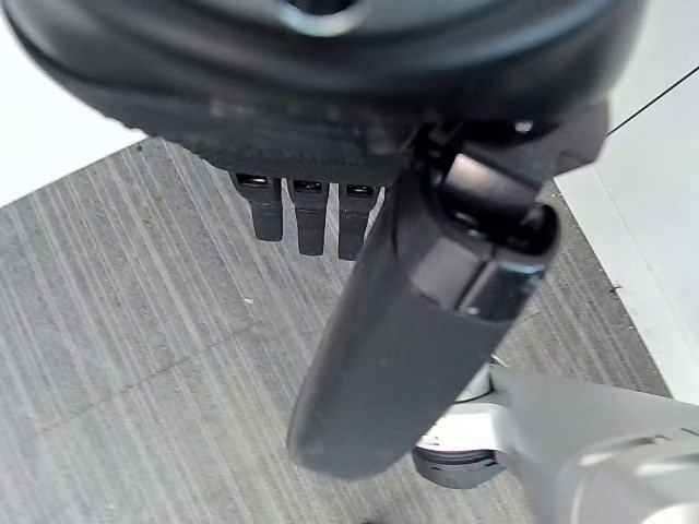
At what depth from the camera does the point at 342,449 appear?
0.284ft

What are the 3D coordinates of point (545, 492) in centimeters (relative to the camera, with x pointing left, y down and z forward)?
(-9.8, 11.9, 18.0)

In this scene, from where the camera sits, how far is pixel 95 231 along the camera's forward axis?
636 millimetres

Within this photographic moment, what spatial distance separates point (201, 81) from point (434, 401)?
0.231 feet

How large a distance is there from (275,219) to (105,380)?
2.236 ft

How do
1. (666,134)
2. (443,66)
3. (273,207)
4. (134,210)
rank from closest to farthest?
(443,66) < (273,207) < (666,134) < (134,210)

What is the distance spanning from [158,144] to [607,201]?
0.849m

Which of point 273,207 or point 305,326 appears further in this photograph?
point 305,326

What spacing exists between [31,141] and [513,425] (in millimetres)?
788

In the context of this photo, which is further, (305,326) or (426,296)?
(305,326)

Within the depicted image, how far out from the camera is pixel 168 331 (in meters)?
0.626

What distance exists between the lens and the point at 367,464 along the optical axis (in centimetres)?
9.1

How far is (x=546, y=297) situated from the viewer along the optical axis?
626 millimetres

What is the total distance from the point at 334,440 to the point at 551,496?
6.23 inches

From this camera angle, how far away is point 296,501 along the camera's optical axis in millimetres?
599

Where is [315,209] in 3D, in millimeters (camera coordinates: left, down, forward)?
(20, -26, 130)

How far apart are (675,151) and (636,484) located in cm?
48.9

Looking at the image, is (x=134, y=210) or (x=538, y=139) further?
(x=134, y=210)

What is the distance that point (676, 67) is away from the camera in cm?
38.5

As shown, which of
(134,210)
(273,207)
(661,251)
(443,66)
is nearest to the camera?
(443,66)

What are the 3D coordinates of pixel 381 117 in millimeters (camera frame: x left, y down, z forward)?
(-2, -23, 49)

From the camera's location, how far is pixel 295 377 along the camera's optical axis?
24.67 inches

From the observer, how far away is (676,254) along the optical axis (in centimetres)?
51.0
